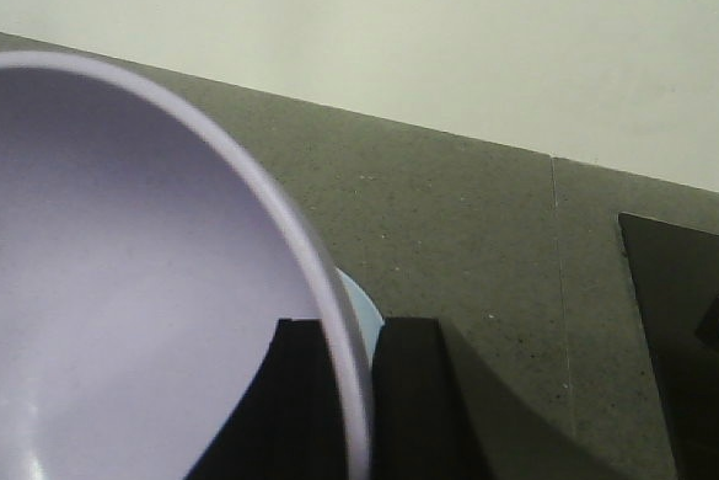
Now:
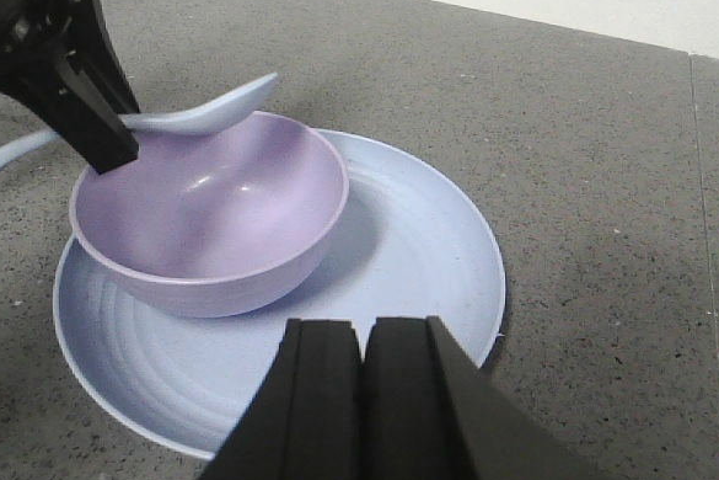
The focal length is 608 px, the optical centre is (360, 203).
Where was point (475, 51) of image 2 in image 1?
[372, 154]
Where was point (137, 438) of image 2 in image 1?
out of view
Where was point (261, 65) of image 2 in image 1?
hidden
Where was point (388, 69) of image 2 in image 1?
[296, 172]
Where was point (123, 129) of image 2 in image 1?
moved
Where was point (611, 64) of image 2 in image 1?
[487, 166]
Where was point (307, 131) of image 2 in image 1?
hidden
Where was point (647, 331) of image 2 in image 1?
hidden
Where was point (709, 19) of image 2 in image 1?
[564, 128]
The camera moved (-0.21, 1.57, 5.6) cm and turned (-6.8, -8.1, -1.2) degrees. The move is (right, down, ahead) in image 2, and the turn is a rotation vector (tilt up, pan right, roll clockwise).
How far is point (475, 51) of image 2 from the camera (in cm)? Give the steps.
Match in image 1: (372, 154)
Lens distortion: small
Corrected for the turn = (372, 154) rotated by (6.8, 8.1, 1.2) degrees = (462, 80)
Parallax in y = 80 - 51 = 29 px
Pixels from centre = 80 - 203 = -123 px
Depth = (focal length * move down - pixels from centre * move ahead) / parallax = (608 * 1.57 - (-123) * 5.6) / 29 = (954.56 - (-688.8)) / 29 = 1643.36 / 29 = 56.7 cm
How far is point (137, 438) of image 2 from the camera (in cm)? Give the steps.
Match in image 1: out of view, so can't triangulate
Depth by eye ≈ 26.7 cm
